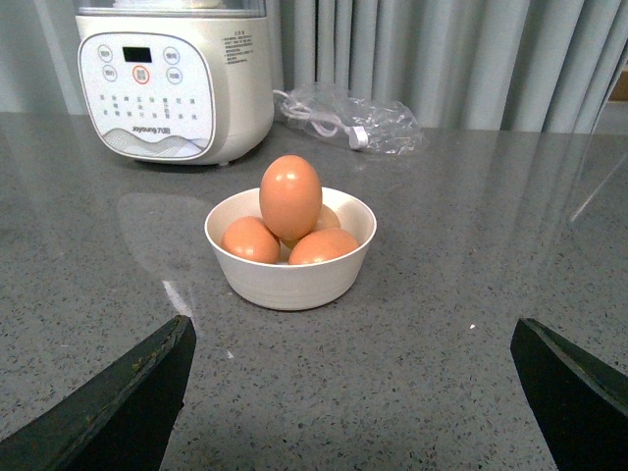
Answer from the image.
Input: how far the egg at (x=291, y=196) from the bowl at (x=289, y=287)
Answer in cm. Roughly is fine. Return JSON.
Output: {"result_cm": 6}
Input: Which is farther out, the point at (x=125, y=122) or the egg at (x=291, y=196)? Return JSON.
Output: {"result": "point at (x=125, y=122)"}
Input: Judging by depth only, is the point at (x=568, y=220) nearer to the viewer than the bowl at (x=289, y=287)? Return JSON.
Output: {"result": false}
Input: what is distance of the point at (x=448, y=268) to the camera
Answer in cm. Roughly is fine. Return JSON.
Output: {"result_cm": 31}
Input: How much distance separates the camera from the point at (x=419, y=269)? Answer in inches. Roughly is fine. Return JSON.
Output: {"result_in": 12}
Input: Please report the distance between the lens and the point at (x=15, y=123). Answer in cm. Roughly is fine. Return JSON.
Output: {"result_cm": 67}
